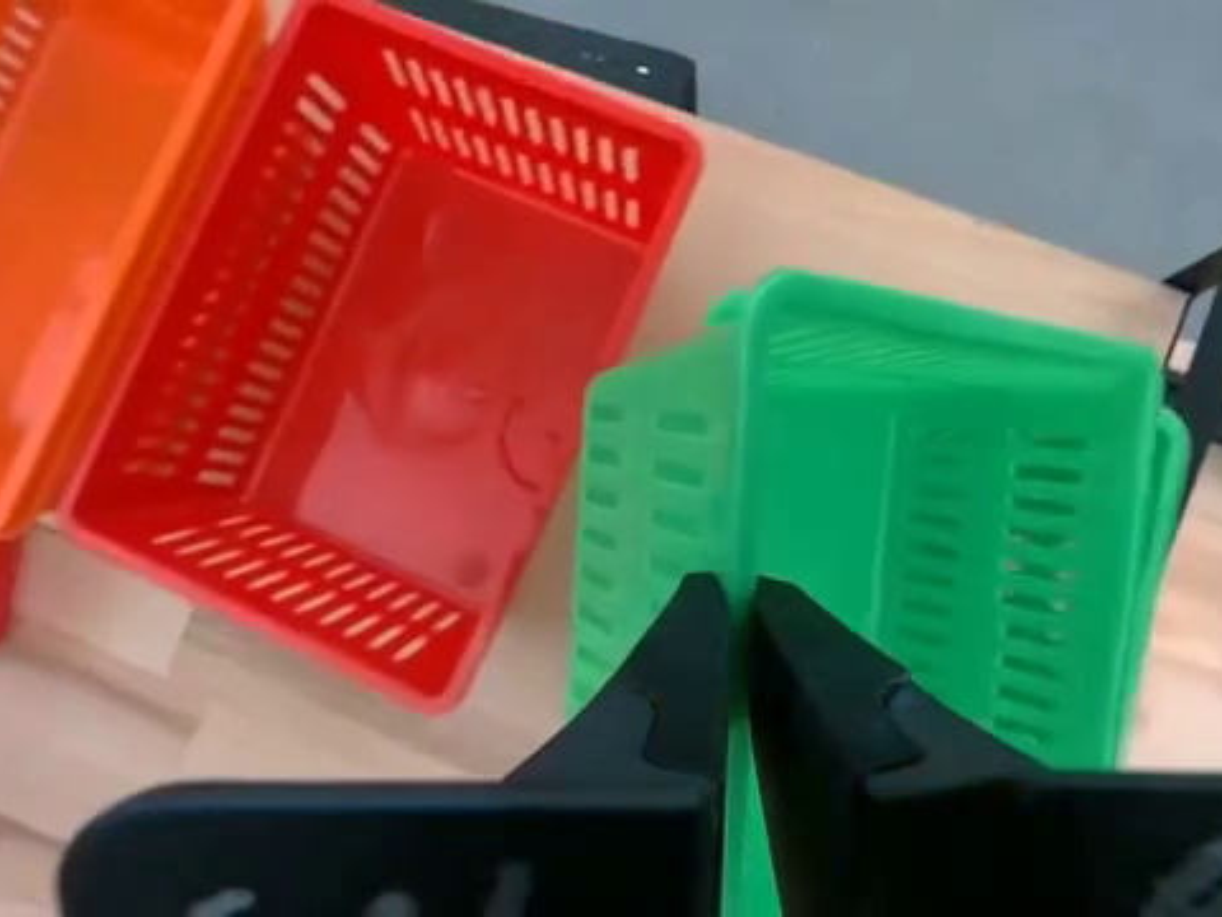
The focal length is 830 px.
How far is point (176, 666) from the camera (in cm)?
40.9
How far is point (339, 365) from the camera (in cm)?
28.4
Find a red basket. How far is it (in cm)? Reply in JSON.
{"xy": [324, 472], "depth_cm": 28.0}
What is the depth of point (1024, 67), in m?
1.041
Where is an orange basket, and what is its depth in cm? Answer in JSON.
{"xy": [42, 105], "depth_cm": 27.0}
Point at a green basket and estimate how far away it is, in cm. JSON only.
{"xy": [889, 447], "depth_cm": 21.3}
